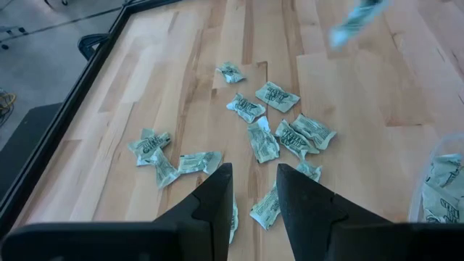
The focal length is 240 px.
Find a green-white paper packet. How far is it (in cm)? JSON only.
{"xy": [271, 94], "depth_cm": 32.2}
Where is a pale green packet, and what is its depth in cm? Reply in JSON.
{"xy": [249, 109], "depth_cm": 31.7}
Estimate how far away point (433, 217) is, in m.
0.17
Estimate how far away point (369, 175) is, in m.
0.23
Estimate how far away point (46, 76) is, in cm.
230.8
